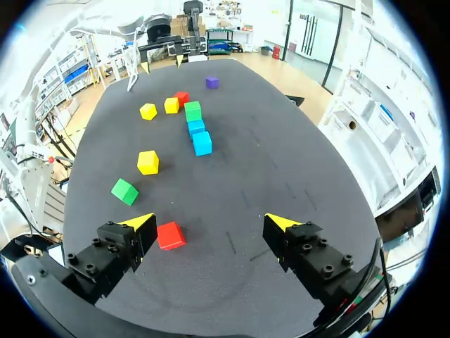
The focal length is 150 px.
<question>What horizontal direction, left or right, takes the blue cube seen at 202,141 to the green cube seen at 122,190 in this picture?</question>
<answer>left</answer>
<question>Quick check: is the blue cube seen at 202,141 less than 3 inches wide? True or false?</question>
<answer>true</answer>
<question>To be at the red cube seen at 171,239, must the blue cube seen at 202,141 go farther from the camera or closer to it?</question>
<answer>closer</answer>
<question>With respect to the picture, does the red cube seen at 171,239 head down or up to reach the blue cube seen at 202,141?</question>
<answer>up</answer>
<question>Which way does the red cube seen at 171,239 have to go in the picture to reach the yellow cube seen at 148,161? Up or down?</question>
<answer>up</answer>
<question>For horizontal centring in the photo, must the yellow cube seen at 148,161 travel left or right?</question>
<answer>right</answer>
<question>Tell me the move, in the camera's own directions (left/right, up/down, forward/back), that brings the green cube seen at 122,190 to where the red cube seen at 171,239 is.</question>
<answer>3.5 inches right, then 2.1 inches down, then 1.4 inches back</answer>
